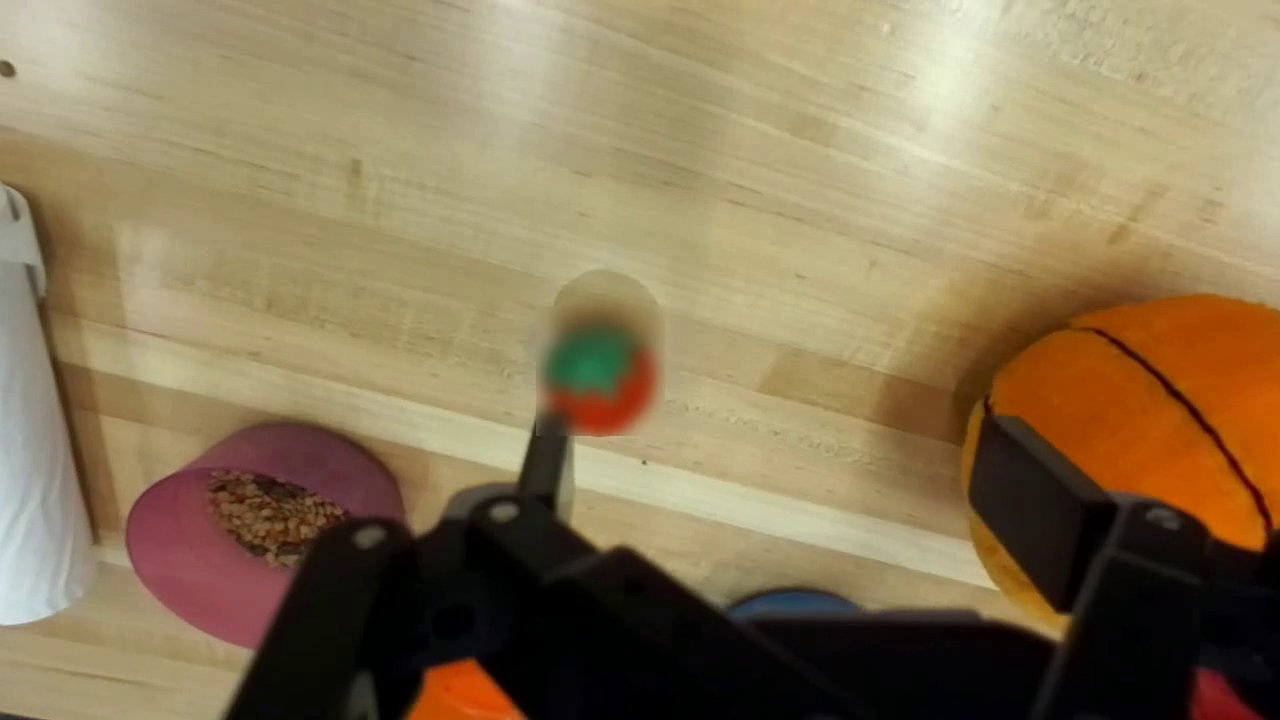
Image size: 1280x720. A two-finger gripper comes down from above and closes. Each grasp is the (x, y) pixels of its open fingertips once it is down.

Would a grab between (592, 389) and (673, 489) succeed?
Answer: No

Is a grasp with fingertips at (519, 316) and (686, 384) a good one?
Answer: Yes

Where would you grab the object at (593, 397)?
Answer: [[575, 403], [629, 306]]

